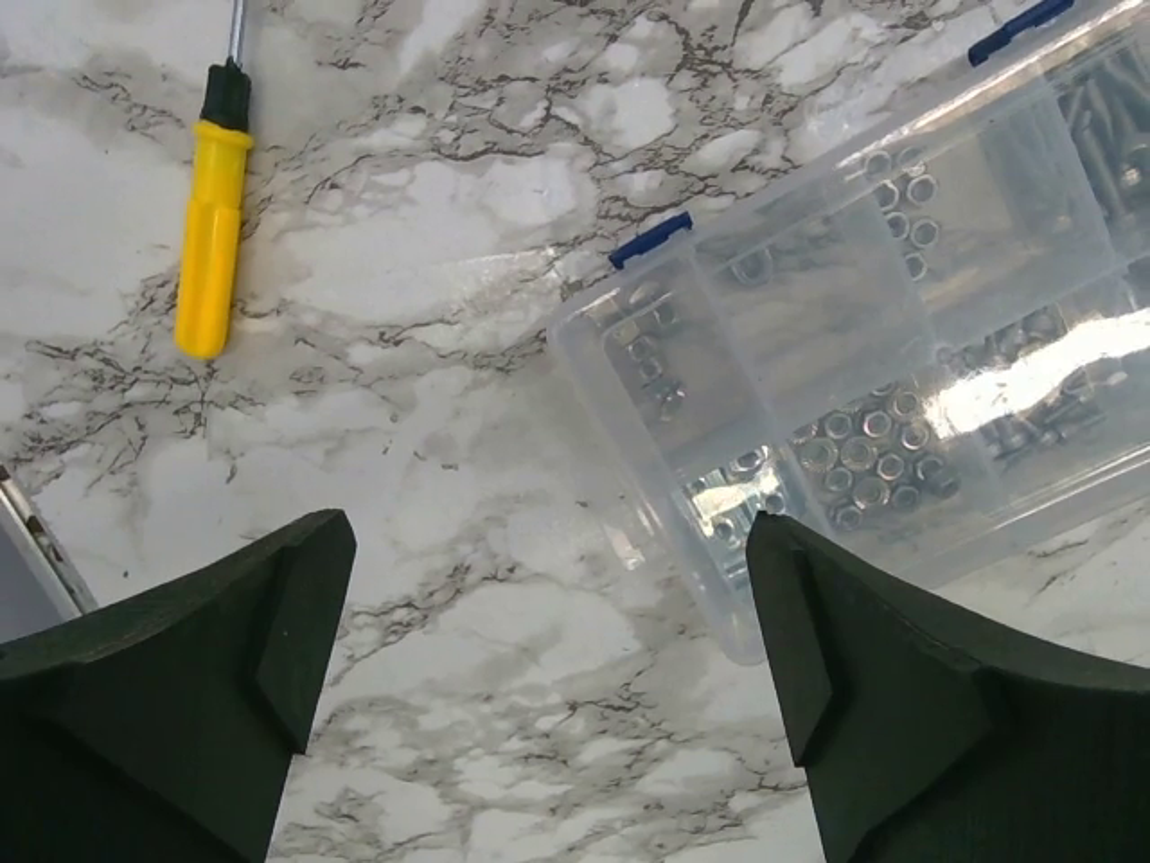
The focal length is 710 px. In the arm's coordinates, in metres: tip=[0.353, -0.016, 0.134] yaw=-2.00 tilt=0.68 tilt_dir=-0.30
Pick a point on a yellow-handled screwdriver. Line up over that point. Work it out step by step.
Yellow-handled screwdriver: at (209, 225)
Going straight down, the gripper lands at: (593, 428)
Gap right in the picture ≈ -0.132 m
Gap up in the picture ≈ 0.073 m
Picture right, in the arm's axes = (cos(yaw), sin(yaw)) = (cos(-2.00), sin(-2.00)) = (-0.416, -0.909)
Picture up, in the arm's axes = (-sin(yaw), cos(yaw)) = (0.909, -0.416)
Move = gap right * picture right + gap up * picture up = -0.132 * (-0.416, -0.909) + 0.073 * (0.909, -0.416) = (0.121, 0.090) m
Goal = tip + move = (0.353, -0.016) + (0.121, 0.090) = (0.474, 0.074) m
Length of the move = sqrt(0.121^2 + 0.090^2) = 0.151 m
Lined up already (within 0.02 m)? 0.151 >= 0.02, so no
